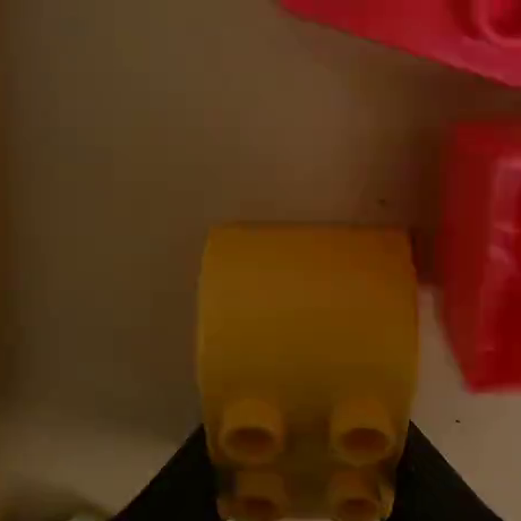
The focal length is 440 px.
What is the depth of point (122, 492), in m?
0.107
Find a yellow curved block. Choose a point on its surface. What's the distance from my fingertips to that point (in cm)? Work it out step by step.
Where the fingertips would meet: pixel (306, 436), depth ≈ 9.5 cm
Yellow curved block: pixel (307, 323), depth ≈ 6.3 cm
Forward = object depth - fingertip depth = 6.3 - 9.5 = -3.2 cm
Right of the fingertips ≈ 0.0 cm
Down from the fingertips ≈ -2.8 cm
Distance = sqrt(forward^2 + right^2 + down^2) = sqrt((-3.2)^2 + 0.0^2 + (-2.8)^2) = 4.3 cm
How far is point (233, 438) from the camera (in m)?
0.066
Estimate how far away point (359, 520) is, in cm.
7.3
